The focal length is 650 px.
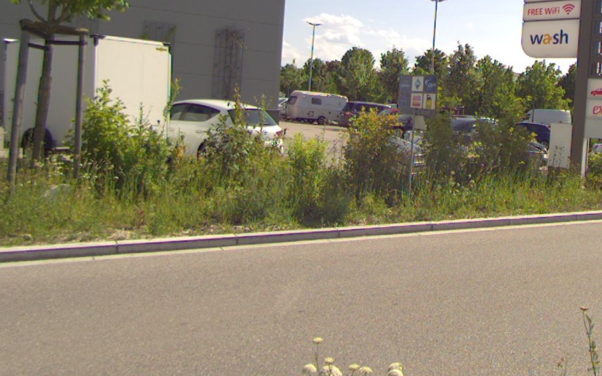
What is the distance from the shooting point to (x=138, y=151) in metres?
8.93

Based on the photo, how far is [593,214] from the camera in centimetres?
811

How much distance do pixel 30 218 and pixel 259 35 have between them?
18.1m

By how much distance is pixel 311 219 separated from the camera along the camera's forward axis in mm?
7167

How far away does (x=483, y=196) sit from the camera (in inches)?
325

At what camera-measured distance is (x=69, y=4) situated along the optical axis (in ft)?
27.0

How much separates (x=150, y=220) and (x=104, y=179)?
232 centimetres

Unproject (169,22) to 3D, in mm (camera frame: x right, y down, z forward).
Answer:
(-4462, -5486, 22529)

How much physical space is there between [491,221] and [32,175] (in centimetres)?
531

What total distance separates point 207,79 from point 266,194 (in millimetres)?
16567

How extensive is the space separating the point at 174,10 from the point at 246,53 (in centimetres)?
287

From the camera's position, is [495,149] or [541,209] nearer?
[541,209]

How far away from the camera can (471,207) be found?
797 cm

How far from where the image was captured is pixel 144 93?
1238cm

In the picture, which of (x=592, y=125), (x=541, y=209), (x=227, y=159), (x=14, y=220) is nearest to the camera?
(x=14, y=220)

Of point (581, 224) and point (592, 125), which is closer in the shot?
point (581, 224)

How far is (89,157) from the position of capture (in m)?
9.24

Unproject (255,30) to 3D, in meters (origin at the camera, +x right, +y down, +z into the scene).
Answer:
(-1.63, -5.56, 23.74)

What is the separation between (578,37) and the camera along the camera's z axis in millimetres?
11820

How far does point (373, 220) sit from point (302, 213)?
0.91 metres

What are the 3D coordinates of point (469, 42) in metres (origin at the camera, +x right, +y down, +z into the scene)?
(9.37, -7.76, 34.61)

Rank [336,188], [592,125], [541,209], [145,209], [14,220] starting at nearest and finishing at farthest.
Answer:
[14,220]
[145,209]
[541,209]
[336,188]
[592,125]

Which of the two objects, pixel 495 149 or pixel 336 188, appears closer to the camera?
pixel 336 188
